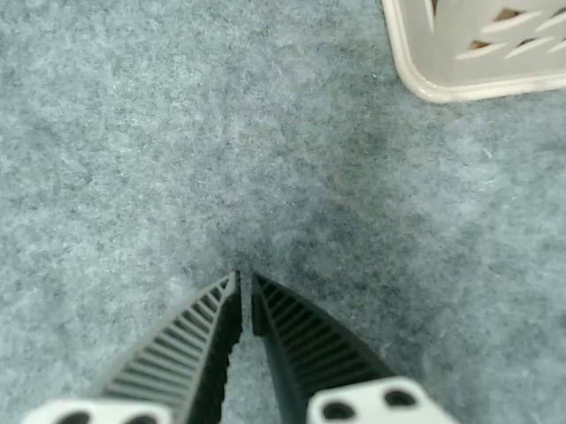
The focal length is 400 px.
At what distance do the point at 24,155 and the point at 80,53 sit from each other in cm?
4.5

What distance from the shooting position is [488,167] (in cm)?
14.2

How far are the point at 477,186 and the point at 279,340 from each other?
0.302ft

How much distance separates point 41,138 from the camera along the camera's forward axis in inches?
5.95

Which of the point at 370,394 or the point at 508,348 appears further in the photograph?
the point at 508,348

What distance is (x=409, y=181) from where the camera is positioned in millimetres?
142

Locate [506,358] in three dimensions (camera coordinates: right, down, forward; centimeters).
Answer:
(7.4, 4.7, 13.2)

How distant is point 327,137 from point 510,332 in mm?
91

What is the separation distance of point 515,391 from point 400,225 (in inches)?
2.54

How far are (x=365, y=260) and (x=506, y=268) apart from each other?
4.7 cm

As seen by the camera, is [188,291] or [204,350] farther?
[188,291]

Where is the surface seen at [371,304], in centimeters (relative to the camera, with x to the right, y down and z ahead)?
(3.1, 3.1, 13.6)

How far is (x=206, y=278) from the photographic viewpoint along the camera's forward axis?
140 millimetres

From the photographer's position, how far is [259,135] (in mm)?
148

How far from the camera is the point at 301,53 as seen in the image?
152 mm

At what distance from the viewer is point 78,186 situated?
14.8cm

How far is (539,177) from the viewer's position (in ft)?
0.46

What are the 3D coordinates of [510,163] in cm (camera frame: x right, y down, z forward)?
(8.1, -1.8, 14.2)

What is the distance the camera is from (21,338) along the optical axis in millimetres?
140

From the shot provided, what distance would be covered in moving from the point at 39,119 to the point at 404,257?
5.70 inches
